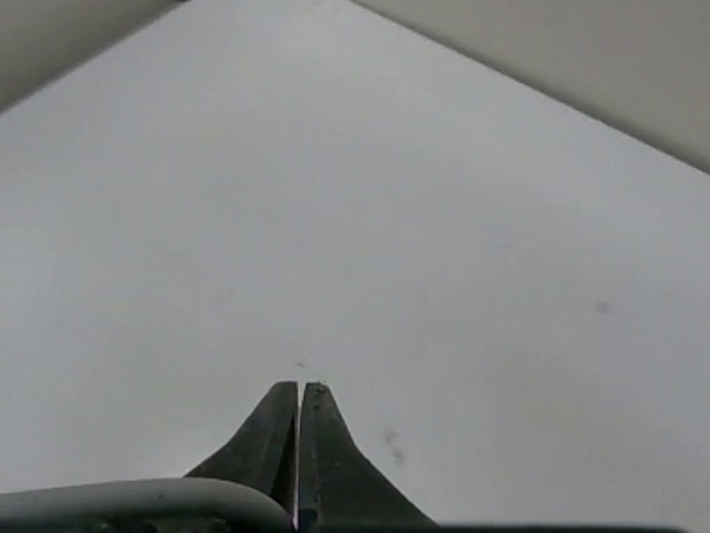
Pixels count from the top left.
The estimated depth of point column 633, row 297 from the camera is 0.473 meters.
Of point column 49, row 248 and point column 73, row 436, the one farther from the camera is point column 49, row 248.
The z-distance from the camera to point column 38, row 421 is 0.474 meters.
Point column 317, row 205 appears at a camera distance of 0.565 meters.
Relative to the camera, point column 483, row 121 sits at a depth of 0.598 meters.
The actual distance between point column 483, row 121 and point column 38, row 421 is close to 0.413 meters.
